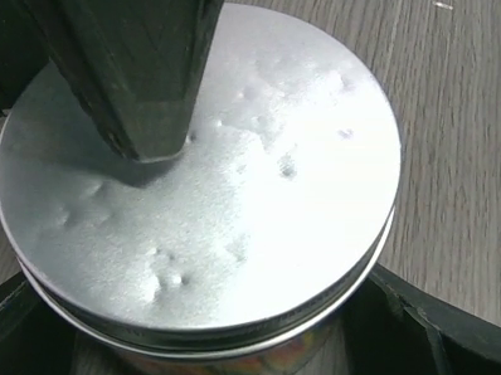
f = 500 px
**Question:** Tell me the sideways distance I'd have to cover to line up with the metal lid at (219, 239).
**Answer:** 2 millimeters to the right

